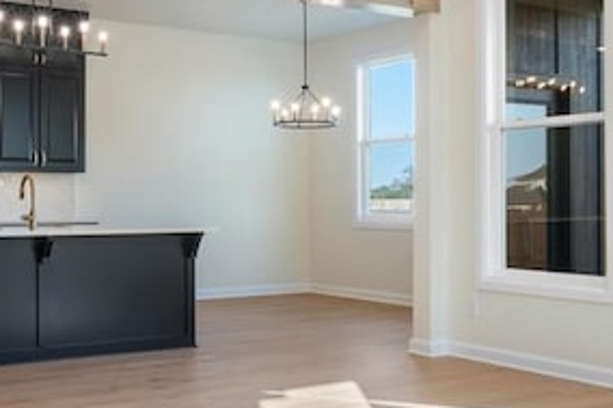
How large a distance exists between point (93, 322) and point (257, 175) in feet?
14.2

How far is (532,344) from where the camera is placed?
5.76 m

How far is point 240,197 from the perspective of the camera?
32.0 ft

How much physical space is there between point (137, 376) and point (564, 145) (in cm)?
312

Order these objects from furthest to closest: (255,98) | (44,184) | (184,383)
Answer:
(255,98), (44,184), (184,383)

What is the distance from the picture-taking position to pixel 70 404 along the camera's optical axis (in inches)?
174

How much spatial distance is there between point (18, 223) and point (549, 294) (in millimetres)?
4940

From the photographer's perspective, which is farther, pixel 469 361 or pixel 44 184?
pixel 44 184

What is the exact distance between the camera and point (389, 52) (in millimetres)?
9205

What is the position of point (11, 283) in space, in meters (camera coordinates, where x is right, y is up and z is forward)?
(-1.99, -0.54, 5.45)

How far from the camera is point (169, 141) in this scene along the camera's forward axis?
9.20 metres

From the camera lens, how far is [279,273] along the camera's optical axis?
10056mm

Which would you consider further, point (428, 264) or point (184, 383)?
point (428, 264)

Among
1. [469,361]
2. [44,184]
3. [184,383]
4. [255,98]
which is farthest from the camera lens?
[255,98]

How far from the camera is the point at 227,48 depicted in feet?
31.6

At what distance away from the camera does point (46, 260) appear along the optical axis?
5.61 m

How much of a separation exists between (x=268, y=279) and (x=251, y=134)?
172 cm

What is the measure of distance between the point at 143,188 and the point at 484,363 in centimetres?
447

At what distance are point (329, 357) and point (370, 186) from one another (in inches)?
152

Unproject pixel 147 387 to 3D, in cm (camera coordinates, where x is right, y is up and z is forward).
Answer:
(-94, -108, 488)

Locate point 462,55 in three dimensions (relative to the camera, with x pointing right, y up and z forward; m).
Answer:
(1.09, 1.06, 6.17)

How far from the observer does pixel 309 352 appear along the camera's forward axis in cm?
614

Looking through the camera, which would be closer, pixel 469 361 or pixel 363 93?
pixel 469 361
